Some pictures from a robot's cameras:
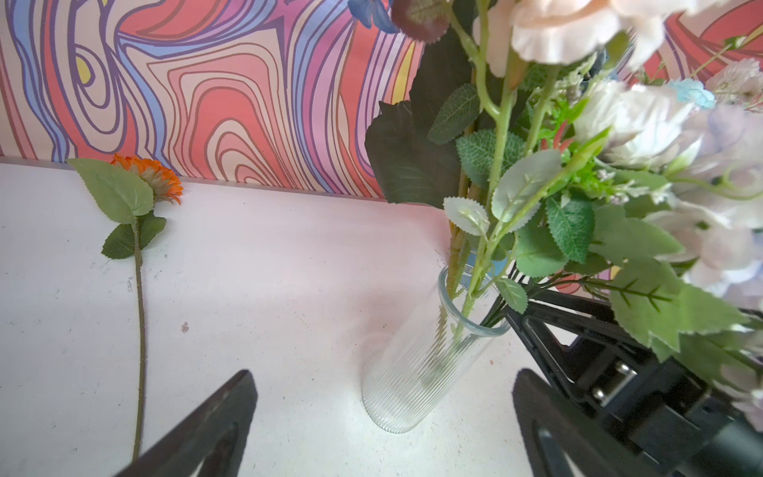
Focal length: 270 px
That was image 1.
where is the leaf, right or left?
left
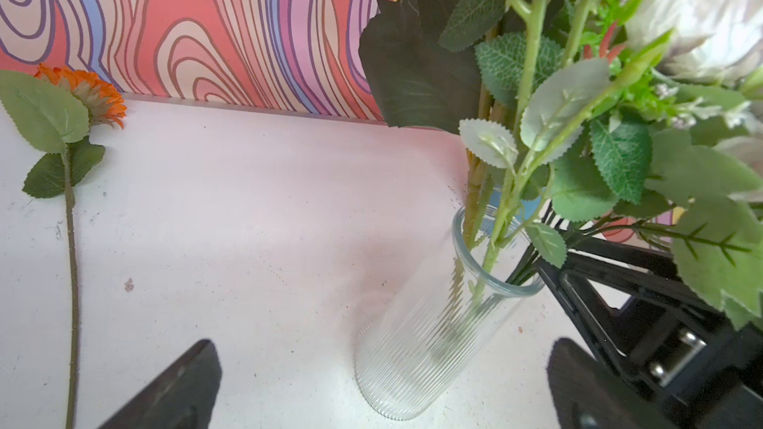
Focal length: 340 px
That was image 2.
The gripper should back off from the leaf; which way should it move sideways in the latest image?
right
